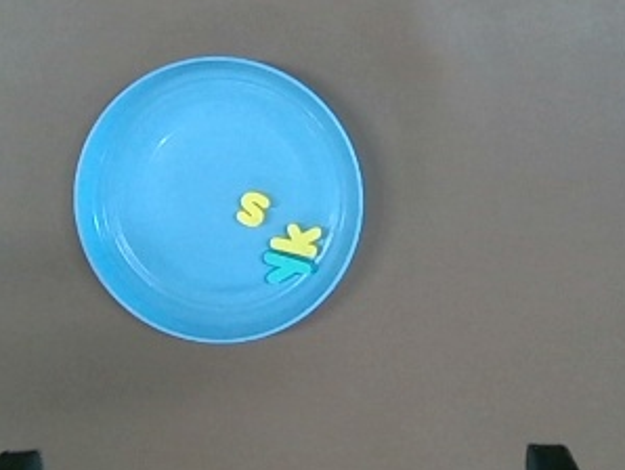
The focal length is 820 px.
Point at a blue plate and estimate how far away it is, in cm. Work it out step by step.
Location: (210, 131)
Endpoints: (117, 98), (320, 301)
Size in pixels = √((320 − 117)² + (301 − 98)²) = 287 px
Real size ≈ 19.6 cm
Depth = focal length × real size ÷ size in pixels = 820 × 19.6 ÷ 287 = 56.0 cm
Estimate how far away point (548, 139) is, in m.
0.574
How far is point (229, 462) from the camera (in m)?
0.595
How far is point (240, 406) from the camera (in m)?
0.591
